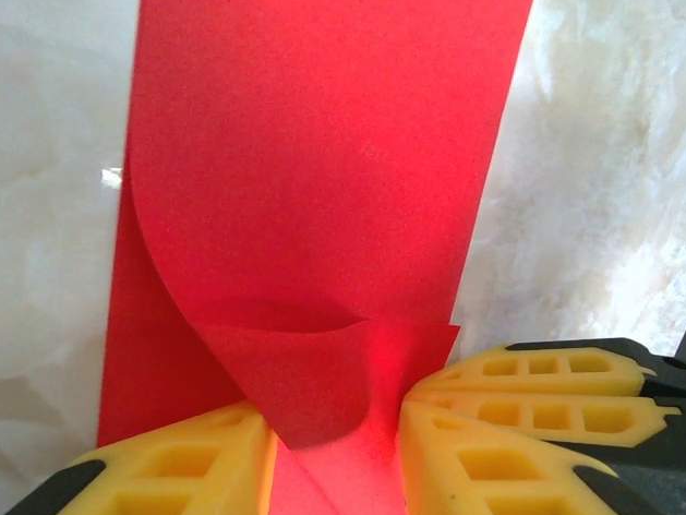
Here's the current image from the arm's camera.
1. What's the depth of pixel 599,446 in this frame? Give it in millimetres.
approx. 81 millimetres
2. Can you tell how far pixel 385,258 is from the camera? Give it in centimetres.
approx. 11.0 centimetres
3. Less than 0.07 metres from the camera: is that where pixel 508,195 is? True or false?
false
